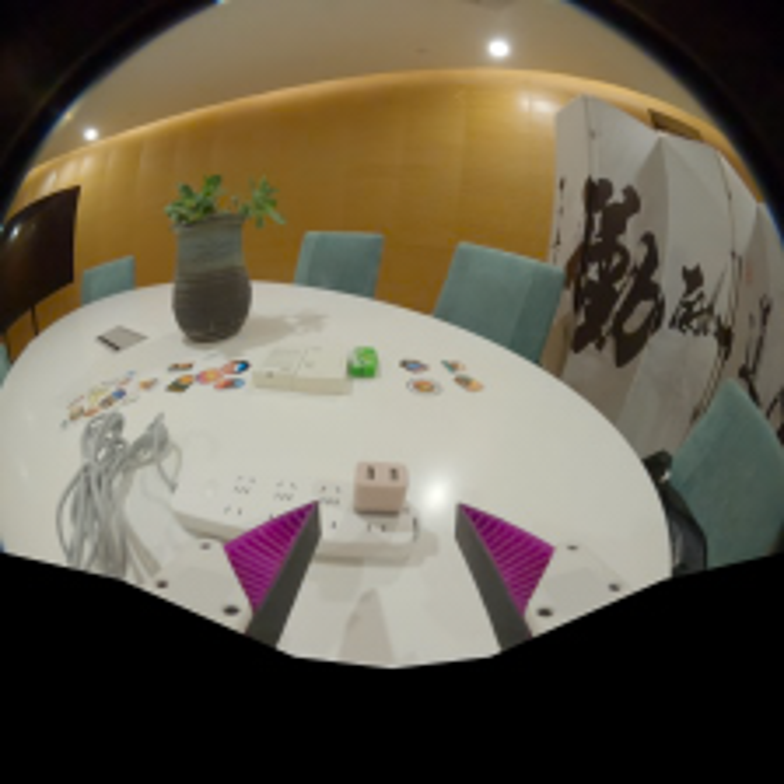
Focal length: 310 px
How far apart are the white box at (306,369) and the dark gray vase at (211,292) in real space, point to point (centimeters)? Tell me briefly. Close to 29.4 centimetres.
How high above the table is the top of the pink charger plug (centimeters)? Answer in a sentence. It reaches 7.4 centimetres.
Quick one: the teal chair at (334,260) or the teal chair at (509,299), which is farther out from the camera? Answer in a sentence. That would be the teal chair at (334,260).
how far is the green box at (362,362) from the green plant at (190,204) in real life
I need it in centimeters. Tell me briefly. 48.6 centimetres
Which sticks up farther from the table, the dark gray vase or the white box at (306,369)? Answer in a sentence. The dark gray vase is taller.
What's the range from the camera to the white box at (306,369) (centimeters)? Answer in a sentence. That's 47.0 centimetres.
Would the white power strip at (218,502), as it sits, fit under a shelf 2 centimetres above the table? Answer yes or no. No.
